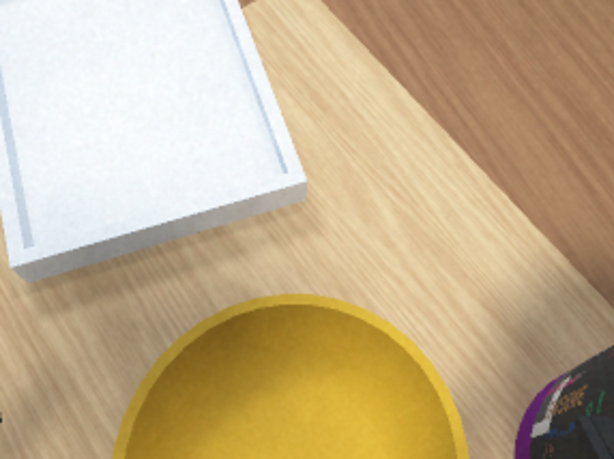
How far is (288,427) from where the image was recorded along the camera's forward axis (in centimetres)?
18.8

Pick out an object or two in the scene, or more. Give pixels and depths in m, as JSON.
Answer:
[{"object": "tray", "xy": [123, 97], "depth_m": 0.232}]

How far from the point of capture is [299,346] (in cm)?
19.1

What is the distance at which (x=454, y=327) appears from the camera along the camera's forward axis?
204 mm

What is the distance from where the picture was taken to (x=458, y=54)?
247 millimetres

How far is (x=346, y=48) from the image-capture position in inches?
9.70
